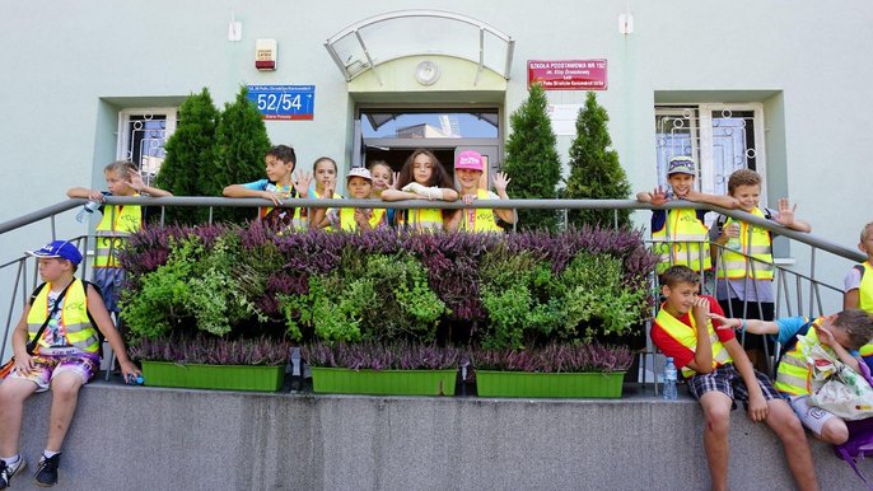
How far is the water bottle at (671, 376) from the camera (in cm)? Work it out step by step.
Edge pixels: (670, 357), (670, 399)
True size ≈ 24.4 cm
Size in the image = 399 - 357 = 42 px
Focal length ≈ 580 px
Depth = focal length · true size / size in the image = 580 · 24.4 / 42 = 337.0 cm
